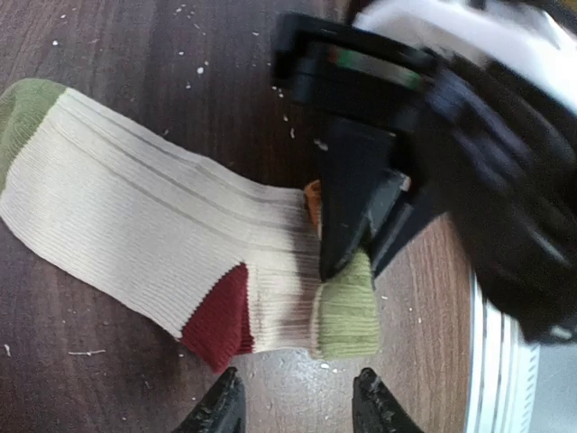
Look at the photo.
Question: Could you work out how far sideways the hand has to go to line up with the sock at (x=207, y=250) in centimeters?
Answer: 4.1 centimetres left, roughly.

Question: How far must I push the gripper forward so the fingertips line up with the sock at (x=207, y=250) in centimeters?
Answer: Roughly 5.2 centimetres.

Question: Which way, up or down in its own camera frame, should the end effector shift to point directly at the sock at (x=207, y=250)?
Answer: Shift up, then it points at the sock at (x=207, y=250).

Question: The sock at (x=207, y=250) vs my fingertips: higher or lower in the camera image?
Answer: In the camera image, the sock at (x=207, y=250) appears higher than the fingertips.

